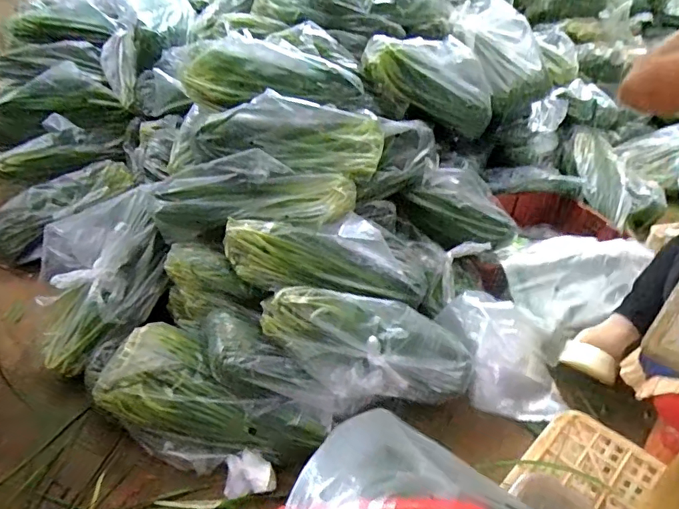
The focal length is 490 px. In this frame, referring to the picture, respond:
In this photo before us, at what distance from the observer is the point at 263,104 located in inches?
38.76

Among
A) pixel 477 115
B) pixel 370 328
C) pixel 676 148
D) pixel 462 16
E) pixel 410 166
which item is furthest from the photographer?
pixel 676 148

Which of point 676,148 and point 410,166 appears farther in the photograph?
point 676,148

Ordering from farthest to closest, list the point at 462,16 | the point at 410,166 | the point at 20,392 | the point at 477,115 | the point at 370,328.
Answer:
the point at 462,16, the point at 477,115, the point at 410,166, the point at 20,392, the point at 370,328

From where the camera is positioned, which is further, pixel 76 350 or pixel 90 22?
pixel 90 22

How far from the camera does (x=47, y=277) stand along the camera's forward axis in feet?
3.263

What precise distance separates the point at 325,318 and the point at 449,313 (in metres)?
0.330

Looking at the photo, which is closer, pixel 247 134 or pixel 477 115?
pixel 247 134

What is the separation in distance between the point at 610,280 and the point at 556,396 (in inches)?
13.79

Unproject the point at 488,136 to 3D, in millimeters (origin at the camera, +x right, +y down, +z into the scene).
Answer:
(440, -347, 1471)

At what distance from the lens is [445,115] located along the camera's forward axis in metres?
1.324

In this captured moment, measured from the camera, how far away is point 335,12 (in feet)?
4.395

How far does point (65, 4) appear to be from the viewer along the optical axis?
1505mm

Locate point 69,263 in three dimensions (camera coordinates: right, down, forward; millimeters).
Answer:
(-550, 18, 986)

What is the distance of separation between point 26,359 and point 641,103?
118.3 cm

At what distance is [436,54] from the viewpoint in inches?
49.33

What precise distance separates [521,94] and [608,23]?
89.1 centimetres

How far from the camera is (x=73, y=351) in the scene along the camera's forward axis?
3.060 ft

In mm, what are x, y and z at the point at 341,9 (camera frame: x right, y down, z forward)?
(4, -662, 1340)

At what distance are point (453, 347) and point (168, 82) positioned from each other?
923mm

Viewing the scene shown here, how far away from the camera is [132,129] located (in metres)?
1.367

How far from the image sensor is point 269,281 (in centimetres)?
91.3

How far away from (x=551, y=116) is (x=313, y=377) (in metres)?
1.159
